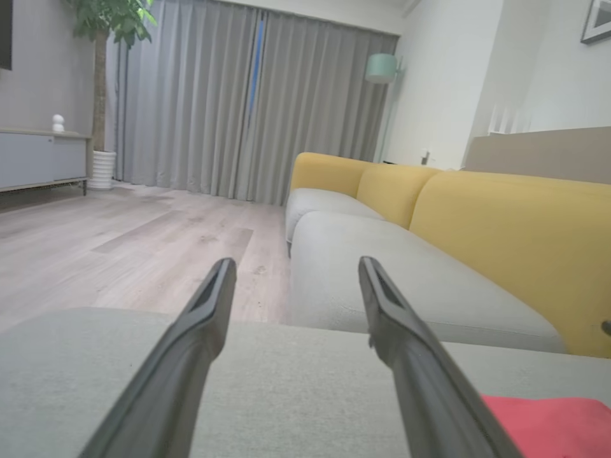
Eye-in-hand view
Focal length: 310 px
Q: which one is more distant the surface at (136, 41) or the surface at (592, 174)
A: surface at (136, 41)
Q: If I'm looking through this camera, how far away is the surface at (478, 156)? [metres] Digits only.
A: 1.75
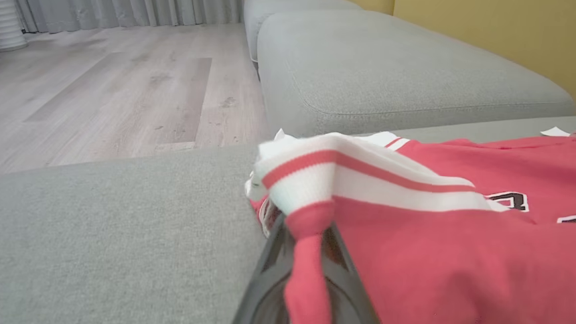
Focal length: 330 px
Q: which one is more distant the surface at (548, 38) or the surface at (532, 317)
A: surface at (548, 38)
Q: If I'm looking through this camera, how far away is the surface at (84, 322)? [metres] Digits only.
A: 0.17
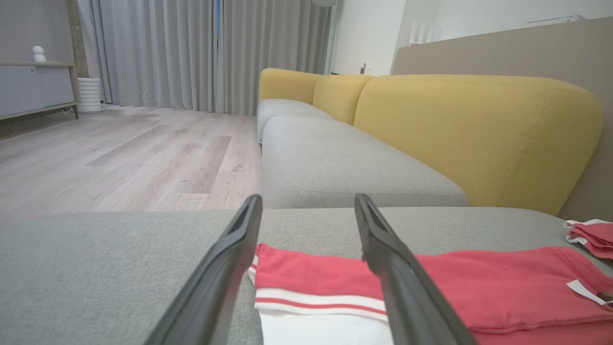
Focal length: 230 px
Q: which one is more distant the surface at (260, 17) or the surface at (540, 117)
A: surface at (260, 17)
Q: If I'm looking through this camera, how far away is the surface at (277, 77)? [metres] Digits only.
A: 2.53
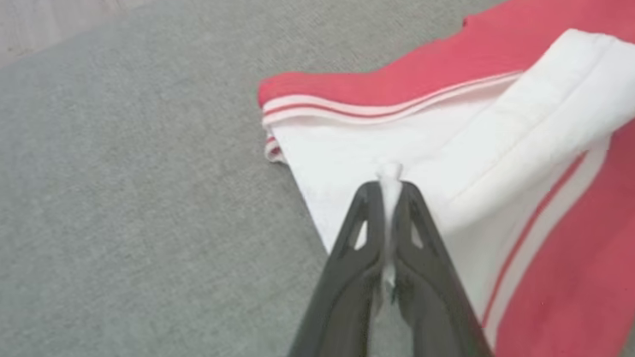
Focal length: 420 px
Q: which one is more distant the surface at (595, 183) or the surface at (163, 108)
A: surface at (163, 108)
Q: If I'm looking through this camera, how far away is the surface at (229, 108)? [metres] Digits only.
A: 0.23
